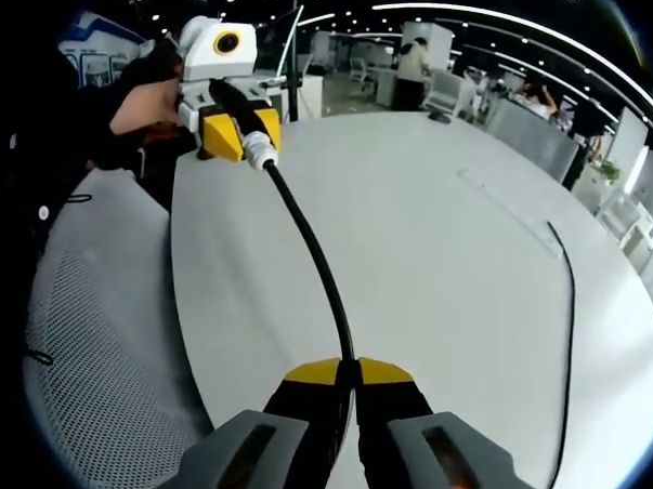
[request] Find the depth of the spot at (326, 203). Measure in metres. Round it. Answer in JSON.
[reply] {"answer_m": 0.35}
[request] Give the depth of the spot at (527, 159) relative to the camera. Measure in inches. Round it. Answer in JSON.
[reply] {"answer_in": 25}
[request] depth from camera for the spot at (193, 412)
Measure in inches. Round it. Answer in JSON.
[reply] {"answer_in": 6}
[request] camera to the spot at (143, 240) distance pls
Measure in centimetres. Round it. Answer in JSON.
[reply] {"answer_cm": 26}
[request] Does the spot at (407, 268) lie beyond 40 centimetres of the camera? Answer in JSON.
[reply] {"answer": false}
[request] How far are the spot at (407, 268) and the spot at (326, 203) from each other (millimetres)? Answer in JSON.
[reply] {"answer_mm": 158}
